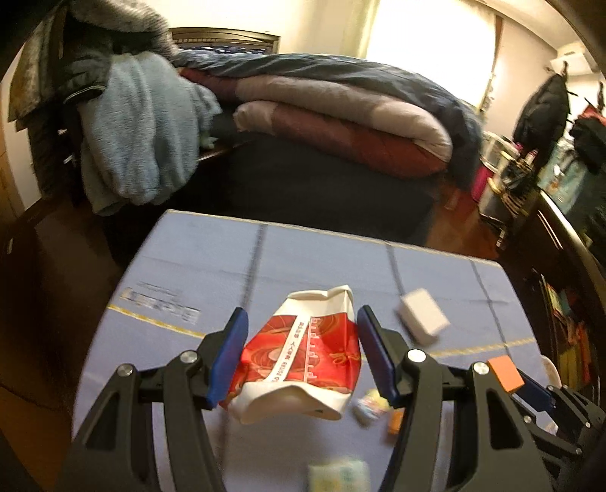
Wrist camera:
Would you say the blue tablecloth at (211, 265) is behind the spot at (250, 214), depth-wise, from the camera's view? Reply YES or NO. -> NO
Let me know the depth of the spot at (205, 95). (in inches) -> 18.0 inches
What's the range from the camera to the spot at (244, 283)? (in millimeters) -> 220 millimeters
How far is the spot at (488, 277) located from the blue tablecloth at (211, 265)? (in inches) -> 16.0 inches
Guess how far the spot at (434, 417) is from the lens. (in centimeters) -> 4.2 centimeters
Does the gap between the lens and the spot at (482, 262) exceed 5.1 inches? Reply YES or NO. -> YES
